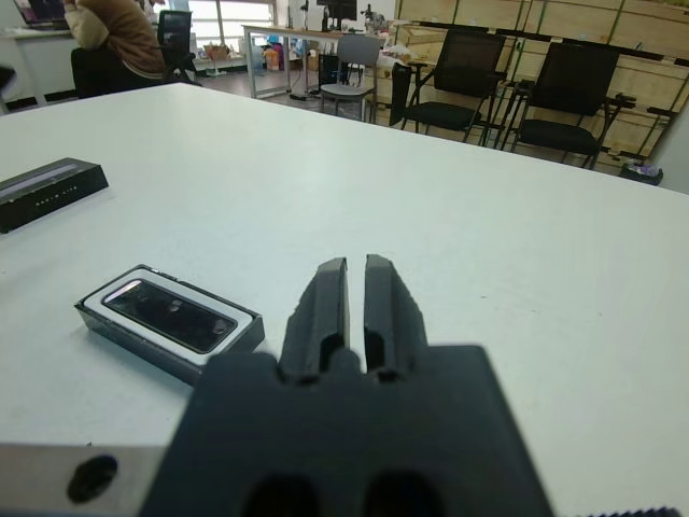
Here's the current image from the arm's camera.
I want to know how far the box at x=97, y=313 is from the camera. 19.0 cm
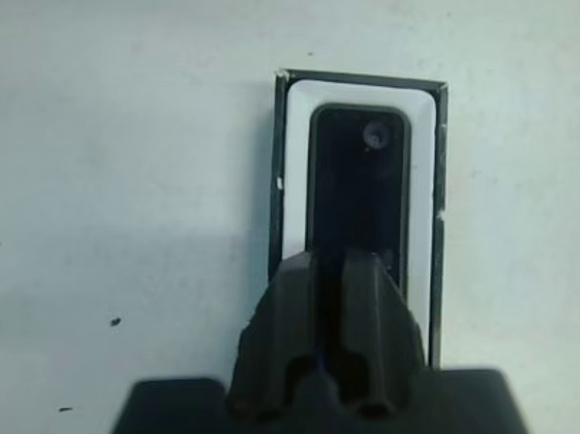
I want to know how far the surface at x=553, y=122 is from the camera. 14.7 cm
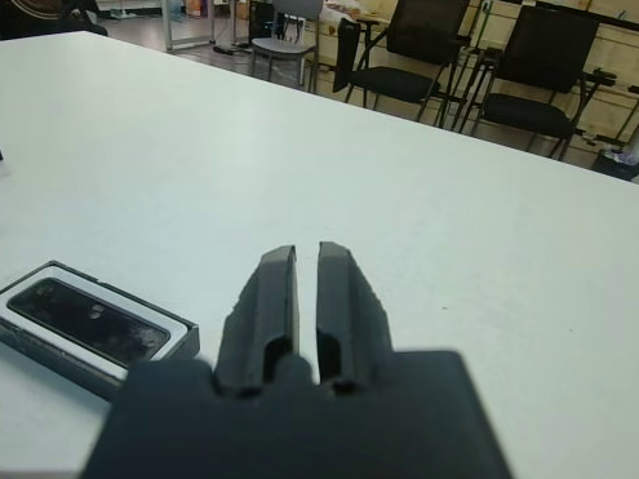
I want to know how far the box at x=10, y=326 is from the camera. 18.4 cm
